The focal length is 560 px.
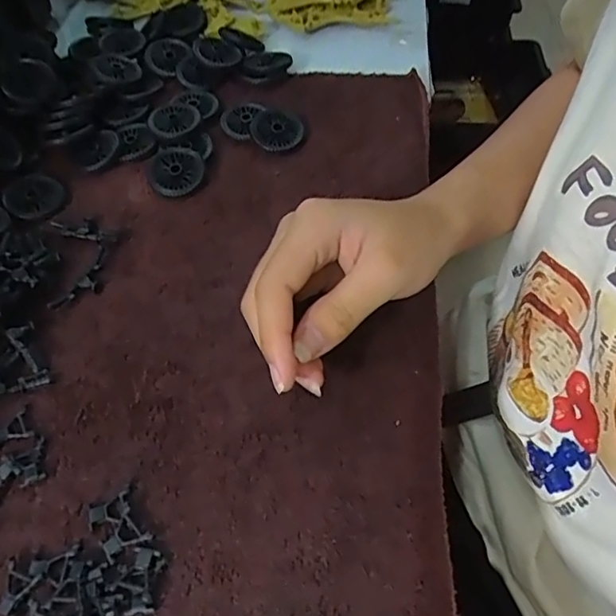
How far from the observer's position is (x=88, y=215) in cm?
35.0

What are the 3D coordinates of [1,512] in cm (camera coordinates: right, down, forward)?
(-13.8, 9.2, 25.2)

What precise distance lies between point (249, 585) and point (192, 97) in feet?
1.066

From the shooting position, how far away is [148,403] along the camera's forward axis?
0.280m

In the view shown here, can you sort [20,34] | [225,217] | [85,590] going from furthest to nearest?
[20,34], [225,217], [85,590]

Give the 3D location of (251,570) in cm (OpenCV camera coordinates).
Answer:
(-2.4, 11.0, 23.3)

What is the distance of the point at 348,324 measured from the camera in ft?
0.826

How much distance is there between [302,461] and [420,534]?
0.061 meters

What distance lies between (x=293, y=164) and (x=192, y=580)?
0.842ft

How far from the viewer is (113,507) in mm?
249

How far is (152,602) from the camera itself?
226mm

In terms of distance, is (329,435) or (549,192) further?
(549,192)

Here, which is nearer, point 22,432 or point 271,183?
point 22,432

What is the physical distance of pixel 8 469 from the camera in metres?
0.258

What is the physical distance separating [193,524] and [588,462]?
0.198 m

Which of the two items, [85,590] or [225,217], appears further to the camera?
[225,217]

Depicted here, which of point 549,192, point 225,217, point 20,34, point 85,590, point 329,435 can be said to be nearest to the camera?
point 85,590

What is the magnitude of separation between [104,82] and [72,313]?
19.2 cm

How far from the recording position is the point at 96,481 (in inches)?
10.15

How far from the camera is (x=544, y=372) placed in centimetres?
30.5

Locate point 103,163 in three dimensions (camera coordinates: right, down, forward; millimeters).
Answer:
(-137, -97, 373)

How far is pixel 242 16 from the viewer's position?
468 millimetres

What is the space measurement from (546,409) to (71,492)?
24.7 centimetres
